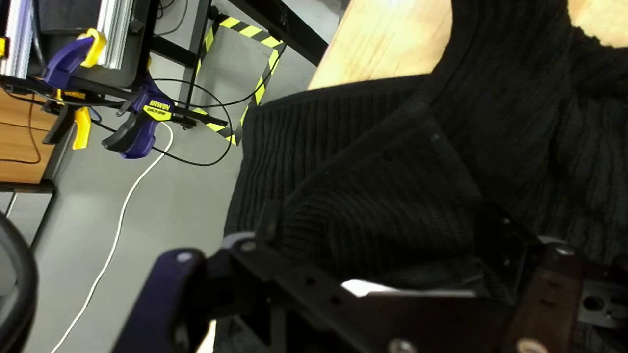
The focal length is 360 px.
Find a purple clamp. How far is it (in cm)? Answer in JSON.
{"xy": [68, 58], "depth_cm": 44.0}
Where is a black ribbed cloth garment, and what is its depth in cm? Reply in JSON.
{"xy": [382, 155], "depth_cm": 17.8}
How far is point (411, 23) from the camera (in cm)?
21.9
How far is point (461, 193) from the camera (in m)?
0.177
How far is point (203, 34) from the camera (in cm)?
161.0
